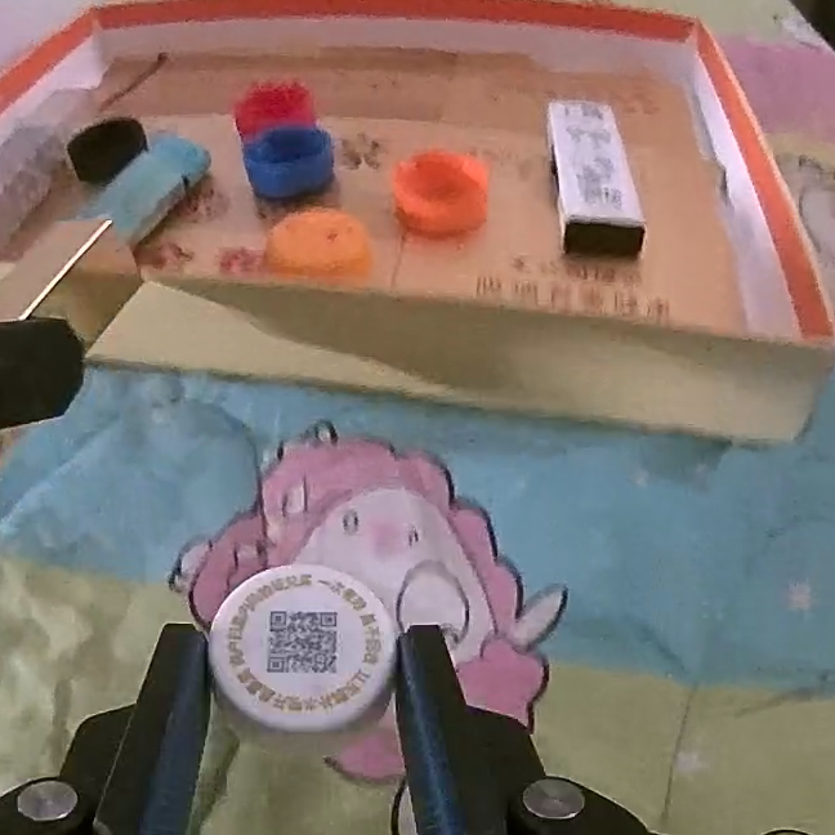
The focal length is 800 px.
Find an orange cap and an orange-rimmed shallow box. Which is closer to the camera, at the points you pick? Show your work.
Orange cap: at (440, 190), depth ~ 23.6 cm
Orange-rimmed shallow box: at (711, 330), depth ~ 15.3 cm
Comparison: 15.3 < 23.6
Closer to the camera: orange-rimmed shallow box
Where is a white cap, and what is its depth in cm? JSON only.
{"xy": [297, 643], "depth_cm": 11.8}
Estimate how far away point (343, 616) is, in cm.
12.0
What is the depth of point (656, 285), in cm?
21.2
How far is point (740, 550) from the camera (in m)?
0.154
